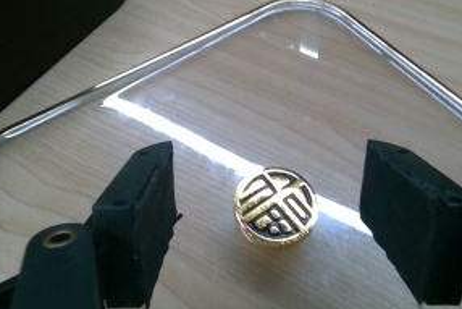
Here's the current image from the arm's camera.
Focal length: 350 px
Checking: how far is the gold knob at (277, 207) from my camera right now?
A: 7 cm B: 2 cm C: 3 cm D: 15 cm
D

For a two-finger grasp, how wide is the gold knob at (277, 207)?
A: 2 cm B: 7 cm C: 4 cm
C

